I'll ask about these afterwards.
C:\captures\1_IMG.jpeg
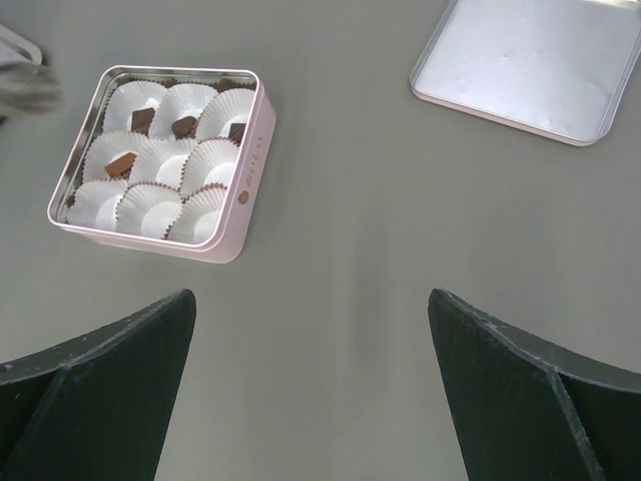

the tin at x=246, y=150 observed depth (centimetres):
35.8
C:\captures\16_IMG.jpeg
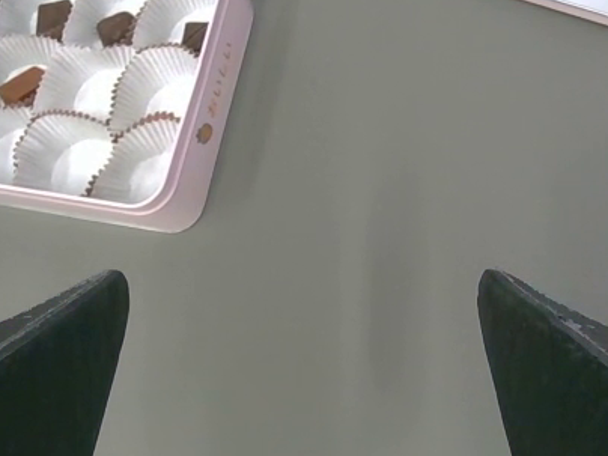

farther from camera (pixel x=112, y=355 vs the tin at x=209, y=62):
tin at x=209, y=62
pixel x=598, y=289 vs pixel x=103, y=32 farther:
pixel x=103, y=32
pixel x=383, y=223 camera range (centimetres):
35.3
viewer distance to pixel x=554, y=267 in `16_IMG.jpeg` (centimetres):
32.6
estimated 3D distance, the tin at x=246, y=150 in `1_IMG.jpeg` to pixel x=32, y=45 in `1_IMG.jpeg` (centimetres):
39.5
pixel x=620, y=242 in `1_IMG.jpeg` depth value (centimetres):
31.8
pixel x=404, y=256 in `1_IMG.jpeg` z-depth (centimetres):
34.7
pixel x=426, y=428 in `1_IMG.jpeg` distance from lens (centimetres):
30.4
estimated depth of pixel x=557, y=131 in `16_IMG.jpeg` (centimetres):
34.5
